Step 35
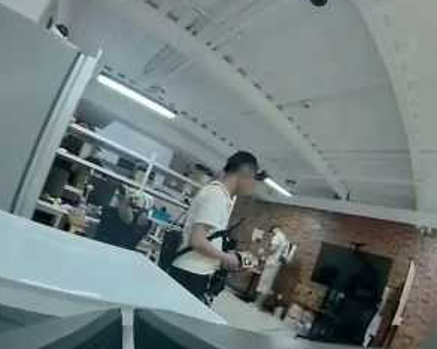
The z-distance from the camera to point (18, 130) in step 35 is 0.40 m.
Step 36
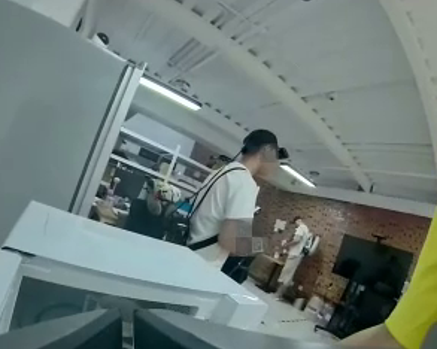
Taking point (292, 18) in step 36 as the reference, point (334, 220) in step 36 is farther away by 2.98 m.
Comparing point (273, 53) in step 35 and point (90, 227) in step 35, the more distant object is point (273, 53) in step 35.
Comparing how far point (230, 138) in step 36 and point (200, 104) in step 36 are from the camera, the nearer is point (200, 104) in step 36.
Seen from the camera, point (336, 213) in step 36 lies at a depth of 4.87 m.
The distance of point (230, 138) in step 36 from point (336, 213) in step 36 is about 2.72 m.
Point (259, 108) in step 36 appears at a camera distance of 3.57 m.
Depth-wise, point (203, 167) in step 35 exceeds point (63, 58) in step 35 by 3.72 m.
